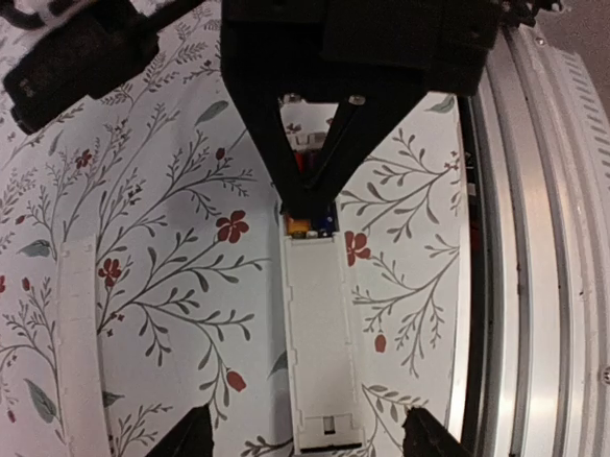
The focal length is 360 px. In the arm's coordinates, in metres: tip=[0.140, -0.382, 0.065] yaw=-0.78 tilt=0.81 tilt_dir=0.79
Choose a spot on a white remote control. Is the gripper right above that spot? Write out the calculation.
White remote control: pixel (320, 345)
Going straight down, the gripper lands at: (309, 412)
Error right in the image ≈ 0.005 m
Error up in the image ≈ 0.026 m
Image right, in the arm's axes = (cos(yaw), sin(yaw)) = (cos(-0.78), sin(-0.78)) = (0.711, -0.703)
Image up, in the arm's axes = (-sin(yaw), cos(yaw)) = (0.703, 0.711)
Move = error right × image right + error up × image up = 0.005 × (0.711, -0.703) + 0.026 × (0.703, 0.711) = (0.022, 0.015) m
Goal = tip + move = (0.140, -0.382) + (0.022, 0.015) = (0.162, -0.367) m
Distance to move = √(0.022² + 0.015²) = 0.027 m
Lined up (within 0.02 m)? 0.027 ≥ 0.02, so no
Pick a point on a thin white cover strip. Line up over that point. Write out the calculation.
Thin white cover strip: pixel (82, 365)
Going straight down, the gripper lands at: (309, 412)
Error right in the image ≈ -0.120 m
Error up in the image ≈ 0.011 m
Image right, in the arm's axes = (cos(yaw), sin(yaw)) = (cos(-0.78), sin(-0.78)) = (0.711, -0.703)
Image up, in the arm's axes = (-sin(yaw), cos(yaw)) = (0.703, 0.711)
Move = error right × image right + error up × image up = -0.120 × (0.711, -0.703) + 0.011 × (0.703, 0.711) = (-0.078, 0.092) m
Goal = tip + move = (0.140, -0.382) + (-0.078, 0.092) = (0.062, -0.290) m
Distance to move = √((-0.078)² + 0.092²) = 0.121 m
Lined up before the move (within 0.02 m)? 0.121 ≥ 0.02, so no
